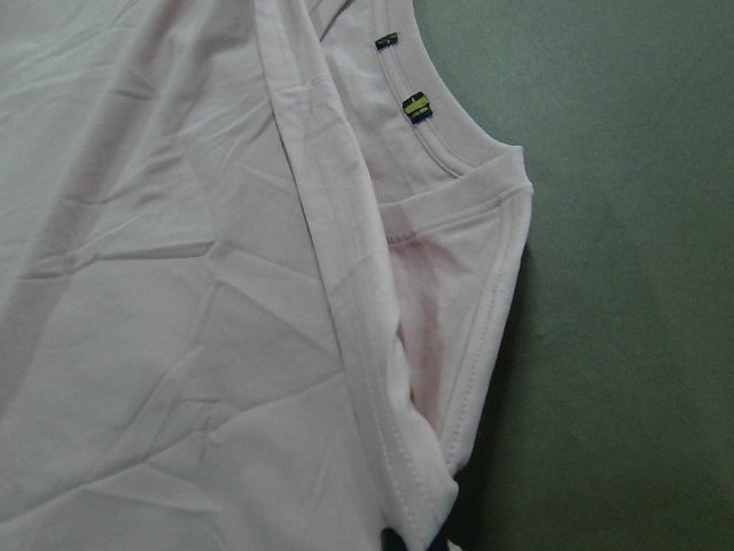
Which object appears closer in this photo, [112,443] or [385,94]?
[112,443]

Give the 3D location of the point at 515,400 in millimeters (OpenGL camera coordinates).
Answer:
(59, -50, -211)

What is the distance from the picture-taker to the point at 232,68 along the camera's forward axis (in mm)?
312

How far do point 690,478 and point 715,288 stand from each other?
0.072 m

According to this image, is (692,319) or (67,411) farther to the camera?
(67,411)

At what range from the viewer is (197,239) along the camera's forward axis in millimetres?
278

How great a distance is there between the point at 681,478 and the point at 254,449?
16.6cm

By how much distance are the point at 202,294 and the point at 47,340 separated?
92 mm

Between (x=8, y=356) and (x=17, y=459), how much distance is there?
2.23 inches

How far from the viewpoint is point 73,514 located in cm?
24.4

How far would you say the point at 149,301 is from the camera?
0.897 ft

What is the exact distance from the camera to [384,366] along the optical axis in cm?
19.7

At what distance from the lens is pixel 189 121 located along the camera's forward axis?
1.009 feet

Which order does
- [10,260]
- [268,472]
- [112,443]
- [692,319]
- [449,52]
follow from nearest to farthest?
[692,319], [268,472], [112,443], [449,52], [10,260]

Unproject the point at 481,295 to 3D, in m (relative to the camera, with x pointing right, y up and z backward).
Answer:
(0.047, -0.009, -0.223)

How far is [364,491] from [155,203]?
7.53 inches

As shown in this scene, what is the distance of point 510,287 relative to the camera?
0.220m

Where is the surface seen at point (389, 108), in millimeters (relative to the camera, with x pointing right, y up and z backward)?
(11, 85, -273)

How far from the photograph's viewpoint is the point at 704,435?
0.190 m

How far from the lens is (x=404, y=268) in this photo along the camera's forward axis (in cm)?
24.1

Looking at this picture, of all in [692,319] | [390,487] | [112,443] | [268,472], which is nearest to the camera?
[390,487]

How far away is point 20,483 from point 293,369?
0.148 metres

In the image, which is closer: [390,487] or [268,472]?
[390,487]
